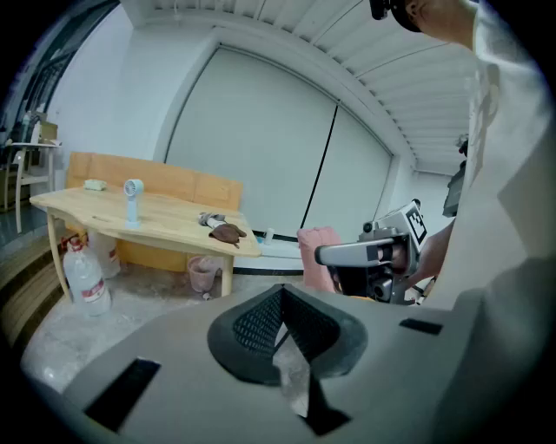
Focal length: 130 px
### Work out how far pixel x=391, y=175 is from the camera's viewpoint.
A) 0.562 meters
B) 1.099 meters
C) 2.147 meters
C) 2.147 meters

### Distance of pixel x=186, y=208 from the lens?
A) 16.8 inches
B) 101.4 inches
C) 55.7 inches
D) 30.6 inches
D) 30.6 inches

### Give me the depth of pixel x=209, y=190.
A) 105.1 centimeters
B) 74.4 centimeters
A) 105.1 centimeters

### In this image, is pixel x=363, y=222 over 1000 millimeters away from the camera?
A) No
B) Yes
B) Yes

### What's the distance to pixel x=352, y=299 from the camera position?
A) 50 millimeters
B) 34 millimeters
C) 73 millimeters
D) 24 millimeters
C) 73 millimeters

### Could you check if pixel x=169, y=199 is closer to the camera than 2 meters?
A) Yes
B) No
A) Yes

